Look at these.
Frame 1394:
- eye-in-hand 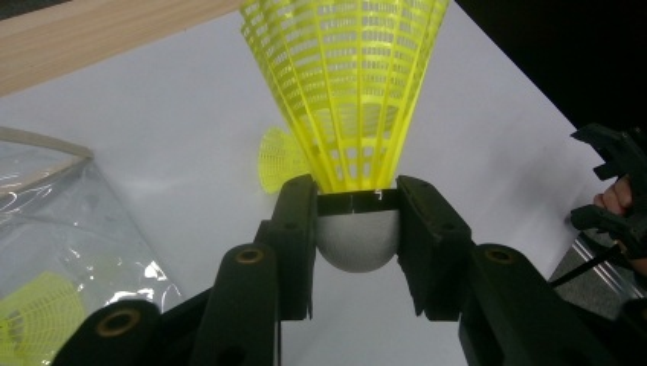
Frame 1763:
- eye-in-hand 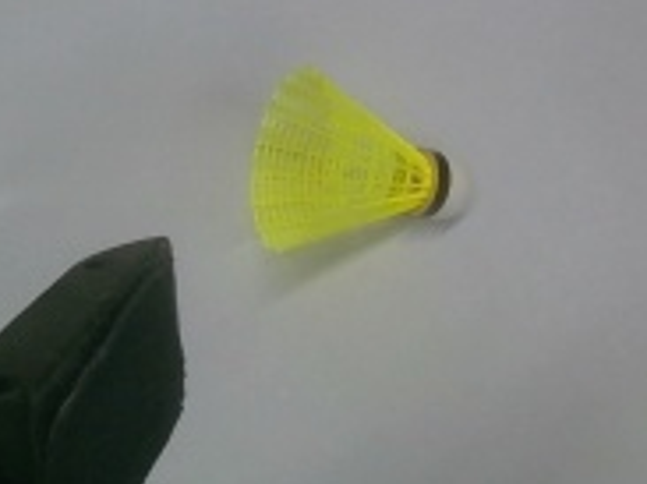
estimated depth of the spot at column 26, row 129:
11.1 in.
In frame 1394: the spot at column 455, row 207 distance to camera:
15.7 in.
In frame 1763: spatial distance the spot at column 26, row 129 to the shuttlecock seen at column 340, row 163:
4.6 in.
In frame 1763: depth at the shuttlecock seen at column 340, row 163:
10.0 in.
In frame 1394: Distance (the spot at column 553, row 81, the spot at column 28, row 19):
30.9 in.
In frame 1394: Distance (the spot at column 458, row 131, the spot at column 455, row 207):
4.2 in.
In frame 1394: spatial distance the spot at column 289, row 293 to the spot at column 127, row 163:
11.7 in.
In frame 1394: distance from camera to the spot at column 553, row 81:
23.8 in.
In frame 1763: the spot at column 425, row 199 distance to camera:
11.2 in.
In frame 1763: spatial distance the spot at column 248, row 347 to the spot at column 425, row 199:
3.3 in.
